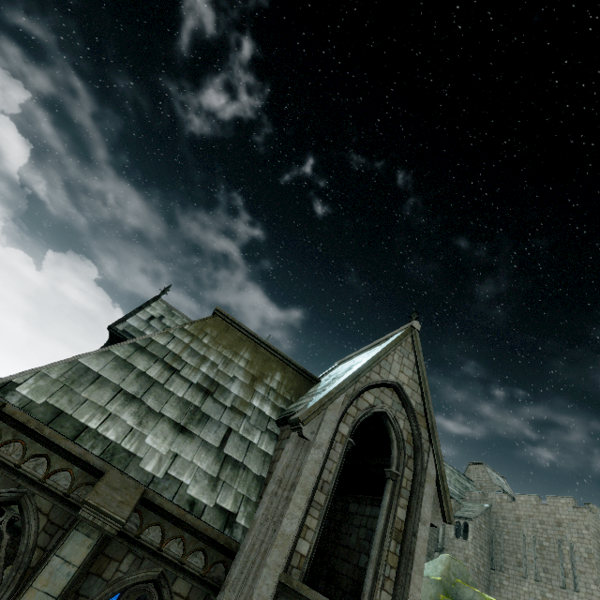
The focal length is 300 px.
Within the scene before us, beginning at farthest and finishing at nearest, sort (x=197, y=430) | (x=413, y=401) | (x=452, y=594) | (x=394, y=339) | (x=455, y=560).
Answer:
(x=455, y=560)
(x=452, y=594)
(x=394, y=339)
(x=413, y=401)
(x=197, y=430)

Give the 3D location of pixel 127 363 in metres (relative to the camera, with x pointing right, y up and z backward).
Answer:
(-4.87, -1.79, -8.50)

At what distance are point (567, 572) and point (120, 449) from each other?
129 ft

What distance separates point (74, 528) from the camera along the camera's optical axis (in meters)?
5.77

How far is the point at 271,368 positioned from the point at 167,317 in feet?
18.6

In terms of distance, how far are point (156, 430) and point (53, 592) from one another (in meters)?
3.07

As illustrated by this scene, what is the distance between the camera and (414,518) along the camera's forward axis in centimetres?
818

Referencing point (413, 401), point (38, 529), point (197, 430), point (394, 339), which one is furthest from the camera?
point (394, 339)

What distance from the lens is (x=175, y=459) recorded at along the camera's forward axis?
7457 millimetres

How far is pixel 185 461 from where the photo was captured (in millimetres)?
7551

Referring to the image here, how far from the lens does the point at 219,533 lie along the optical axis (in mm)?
6762

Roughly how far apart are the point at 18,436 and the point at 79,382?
1.53 meters

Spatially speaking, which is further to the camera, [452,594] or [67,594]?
[452,594]

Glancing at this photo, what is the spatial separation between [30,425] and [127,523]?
2853 mm

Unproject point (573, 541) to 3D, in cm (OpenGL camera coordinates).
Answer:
(2472, -2184, -2714)

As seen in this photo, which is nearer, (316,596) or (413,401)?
(316,596)

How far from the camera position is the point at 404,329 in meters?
11.6

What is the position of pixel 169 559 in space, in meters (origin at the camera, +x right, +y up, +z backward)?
(-2.77, -5.48, -6.34)

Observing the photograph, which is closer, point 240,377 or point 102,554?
point 102,554

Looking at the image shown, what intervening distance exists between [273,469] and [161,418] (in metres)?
3.37

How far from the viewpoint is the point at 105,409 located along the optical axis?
7.32 m

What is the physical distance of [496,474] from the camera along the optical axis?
1748 inches

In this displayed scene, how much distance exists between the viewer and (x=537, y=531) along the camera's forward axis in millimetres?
29734
